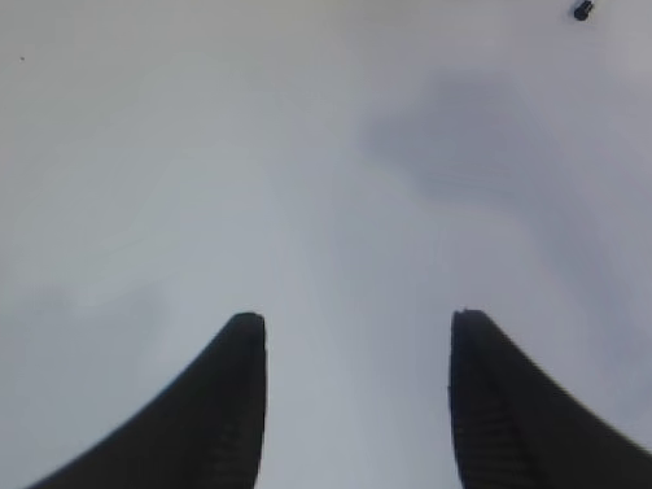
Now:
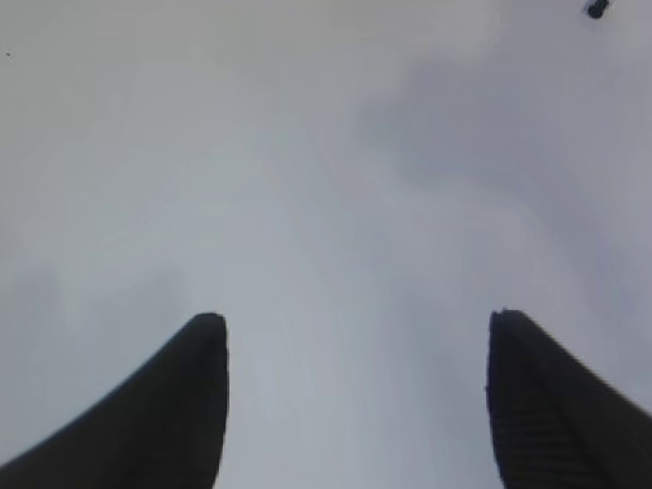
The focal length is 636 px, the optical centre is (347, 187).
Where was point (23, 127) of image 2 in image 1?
[36, 128]
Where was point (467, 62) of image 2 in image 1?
[459, 63]
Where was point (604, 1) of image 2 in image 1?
[590, 4]
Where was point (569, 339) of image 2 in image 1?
[559, 325]
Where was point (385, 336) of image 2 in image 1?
[382, 324]
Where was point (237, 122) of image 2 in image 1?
[240, 121]
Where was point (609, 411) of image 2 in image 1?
on the gripper
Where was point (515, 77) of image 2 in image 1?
[505, 76]
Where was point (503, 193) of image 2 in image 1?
[495, 187]
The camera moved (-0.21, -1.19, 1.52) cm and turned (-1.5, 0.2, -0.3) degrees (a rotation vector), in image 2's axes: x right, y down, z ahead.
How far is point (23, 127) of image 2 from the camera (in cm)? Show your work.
Match in image 1: (36, 128)
Lens distortion: small
Without the rotation = (36, 128) rotated by (1.5, -0.2, 0.3) degrees = (33, 109)
Shift in y = 109 - 127 = -18 px
Pixels from centre = 109 - 187 = -78 px
Depth = (focal length × move down - pixels from centre × move ahead) / shift = (636 × (-1.19) - (-78) × 1.52) / (-18) = (-756.84 - (-118.56)) / (-18) = -638.28 / (-18) = 35.5 cm
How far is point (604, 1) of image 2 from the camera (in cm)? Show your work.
Match in image 1: (590, 4)
Lens distortion: small
Without the rotation = (590, 4) rotated by (1.5, -0.2, 0.3) degrees = (590, -13)
Shift in x = 590 - 604 = -14 px
Pixels from centre = 590 - 347 = 243 px
Depth = (focal length × move right - pixels from centre × move ahead) / shift = (636 × (-0.21) - 243 × 1.52) / (-14) = (-133.56 - 369.36) / (-14) = -502.92 / (-14) = 35.9 cm
